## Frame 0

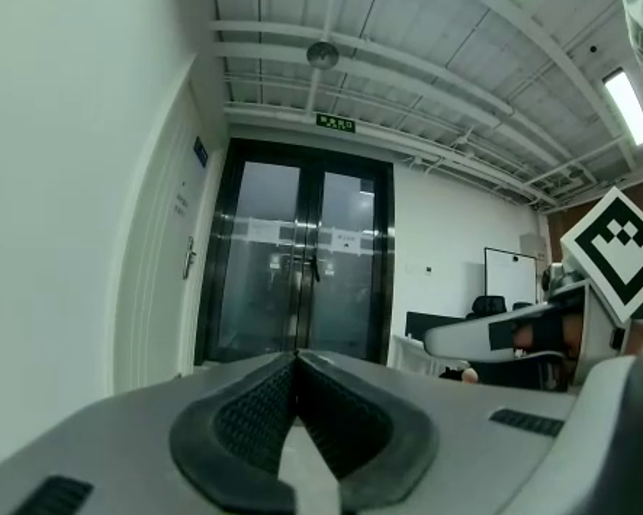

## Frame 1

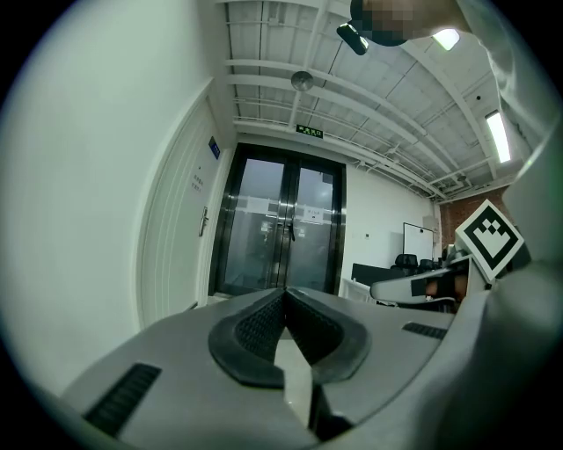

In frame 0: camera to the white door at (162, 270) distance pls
The estimated depth of the white door at (162, 270) from the camera is 1.14 metres.
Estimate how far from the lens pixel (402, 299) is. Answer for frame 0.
The camera depth at pixel (402, 299) is 2.30 metres.
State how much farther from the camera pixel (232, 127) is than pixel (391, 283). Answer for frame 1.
Pixel (232, 127) is more remote from the camera than pixel (391, 283) by 1.41 metres.
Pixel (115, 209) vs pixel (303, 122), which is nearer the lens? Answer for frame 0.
Measured from the camera, the closer of pixel (115, 209) and pixel (303, 122) is pixel (115, 209).
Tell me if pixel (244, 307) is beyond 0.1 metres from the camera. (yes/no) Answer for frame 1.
no
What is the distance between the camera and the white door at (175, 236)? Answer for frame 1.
Relative to the camera, the white door at (175, 236) sits at a depth of 0.91 metres.
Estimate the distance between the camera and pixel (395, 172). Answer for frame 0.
Relative to the camera, pixel (395, 172) sits at a depth of 2.47 metres.
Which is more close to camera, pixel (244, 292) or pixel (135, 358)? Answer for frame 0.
Of pixel (244, 292) and pixel (135, 358), the shallower in depth is pixel (135, 358).
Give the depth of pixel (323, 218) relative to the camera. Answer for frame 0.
The camera sees pixel (323, 218) at a depth of 2.30 metres.
